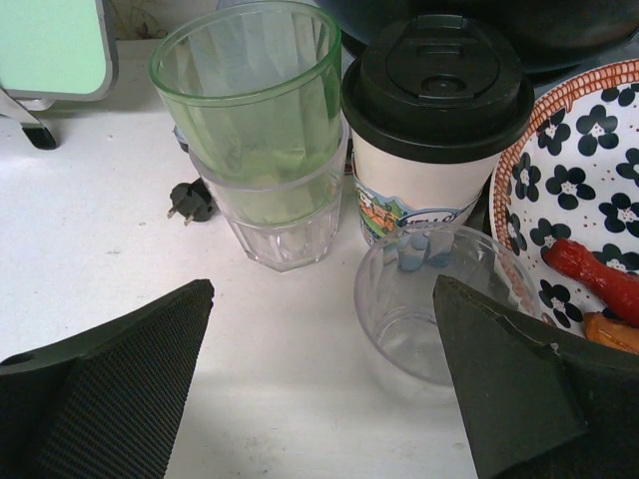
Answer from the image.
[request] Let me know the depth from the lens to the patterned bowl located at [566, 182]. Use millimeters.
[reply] 228 millimetres
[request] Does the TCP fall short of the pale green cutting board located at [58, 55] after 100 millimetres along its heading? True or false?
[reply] True
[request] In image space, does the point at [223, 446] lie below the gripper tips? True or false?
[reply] True
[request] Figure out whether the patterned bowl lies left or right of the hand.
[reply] Right
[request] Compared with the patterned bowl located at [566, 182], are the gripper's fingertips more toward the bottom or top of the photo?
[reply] Bottom
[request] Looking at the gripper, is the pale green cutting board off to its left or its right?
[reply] Left
